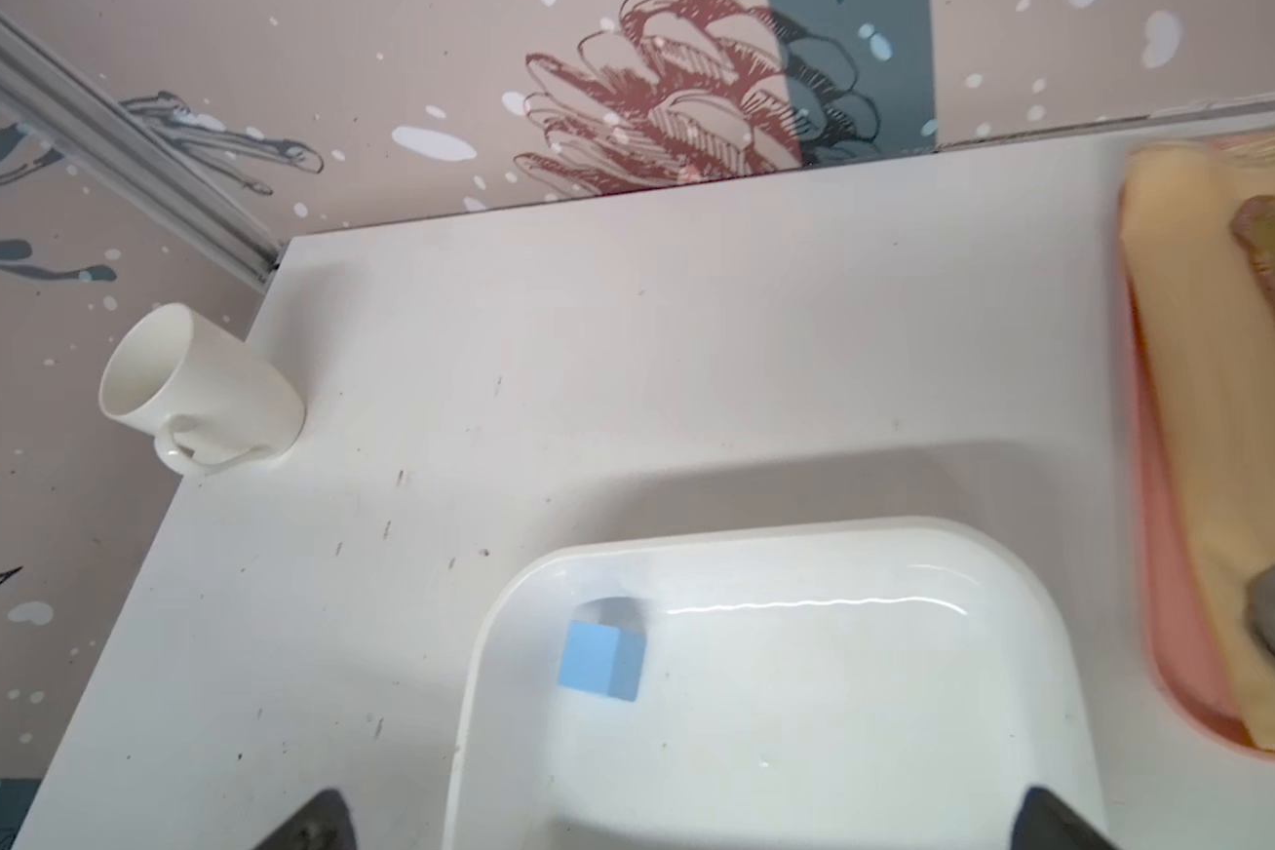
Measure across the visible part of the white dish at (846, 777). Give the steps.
Real span ~ 24.4 cm
Edge pixels: (453, 773), (1097, 781)
Span in the image = sqrt((1097 - 453)**2 + (781 - 773)**2) = 644 px
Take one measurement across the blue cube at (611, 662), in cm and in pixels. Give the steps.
Real span ~ 3.8 cm
Edge pixels: (564, 652), (640, 668)
Span in the image = sqrt((640 - 564)**2 + (668 - 652)**2) = 78 px
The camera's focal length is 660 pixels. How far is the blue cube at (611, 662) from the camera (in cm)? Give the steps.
Distance = focal length * real span / span in the image = 660 * 3.8 / 78 = 32.2 cm
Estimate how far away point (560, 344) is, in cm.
44.8
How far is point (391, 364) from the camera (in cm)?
50.1
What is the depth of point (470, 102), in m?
0.47
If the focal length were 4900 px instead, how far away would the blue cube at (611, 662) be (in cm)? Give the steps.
Distance = focal length * real span / span in the image = 4900 * 3.8 / 78 = 238.7 cm
